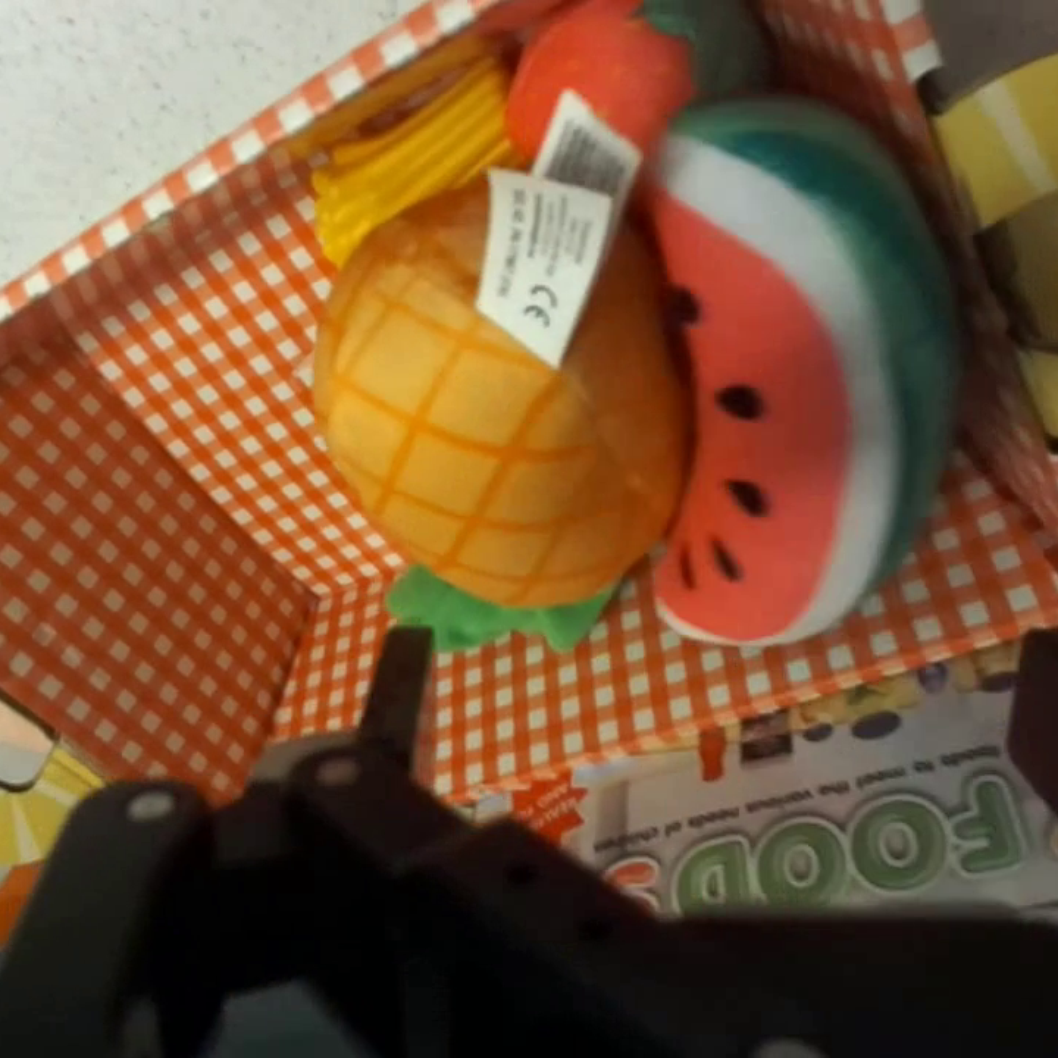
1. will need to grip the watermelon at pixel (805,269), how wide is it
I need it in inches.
Best guess: 1.9 in.
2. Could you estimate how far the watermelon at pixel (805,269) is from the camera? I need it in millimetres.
189 mm.
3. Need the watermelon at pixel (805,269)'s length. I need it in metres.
Somewhere around 0.113 m.
